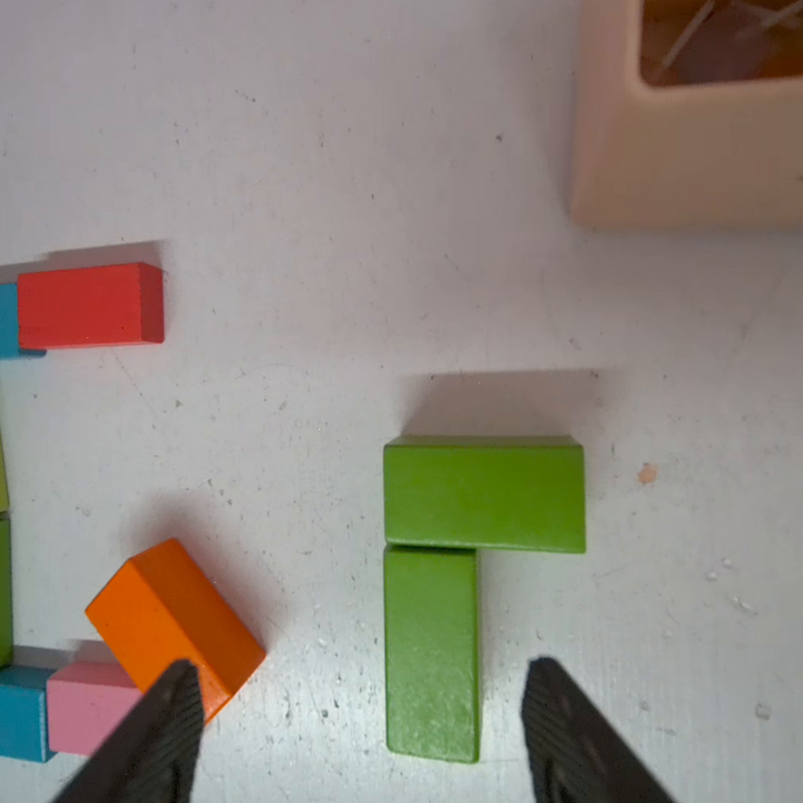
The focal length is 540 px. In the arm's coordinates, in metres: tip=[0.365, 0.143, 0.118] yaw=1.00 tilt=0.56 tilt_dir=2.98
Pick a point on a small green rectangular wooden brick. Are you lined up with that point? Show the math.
Small green rectangular wooden brick: pixel (429, 576)
Where the gripper would land: (431, 563)
Error right in the picture ≈ 0.000 m
Error up in the picture ≈ -0.004 m
Picture right, in the arm's axes = (cos(yaw), sin(yaw)) = (cos(1.00), sin(1.00)) = (0.540, 0.841)
Picture up, in the arm's axes = (-sin(yaw), cos(yaw)) = (-0.841, 0.540)
Move = error right × picture right + error up × picture up = 0.000 × (0.540, 0.841) + (-0.004) × (-0.841, 0.540) = (0.003, -0.002) m
Goal = tip + move = (0.365, 0.143) + (0.003, -0.002) = (0.368, 0.141) m
Distance to move = √(0.003² + (-0.002)²) = 0.004 m
Lined up (within 0.02 m)? 0.004 < 0.02, so yes
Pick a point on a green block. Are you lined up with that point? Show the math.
Green block: pixel (472, 493)
Where the gripper would land: (431, 563)
Error right in the picture ≈ 0.013 m
Error up in the picture ≈ 0.022 m
Picture right, in the arm's axes = (cos(yaw), sin(yaw)) = (cos(1.00), sin(1.00)) = (0.540, 0.841)
Picture up, in the arm's axes = (-sin(yaw), cos(yaw)) = (-0.841, 0.540)
Move = error right × picture right + error up × picture up = 0.013 × (0.540, 0.841) + 0.022 × (-0.841, 0.540) = (-0.011, 0.023) m
Goal = tip + move = (0.365, 0.143) + (-0.011, 0.023) = (0.354, 0.166) m
Distance to move = √((-0.011)² + 0.023²) = 0.025 m
Lined up (within 0.02 m)? 0.025 ≥ 0.02, so no
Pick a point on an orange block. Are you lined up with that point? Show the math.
Orange block: pixel (161, 616)
Where the gripper would land: (431, 563)
Error right in the picture ≈ -0.097 m
Error up in the picture ≈ -0.024 m
Picture right, in the arm's axes = (cos(yaw), sin(yaw)) = (cos(1.00), sin(1.00)) = (0.540, 0.841)
Picture up, in the arm's axes = (-sin(yaw), cos(yaw)) = (-0.841, 0.540)
Move = error right × picture right + error up × picture up = -0.097 × (0.540, 0.841) + (-0.024) × (-0.841, 0.540) = (-0.032, -0.095) m
Goal = tip + move = (0.365, 0.143) + (-0.032, -0.095) = (0.333, 0.048) m
Distance to move = √((-0.032)² + (-0.095)²) = 0.100 m
Lined up (within 0.02 m)? 0.100 ≥ 0.02, so no
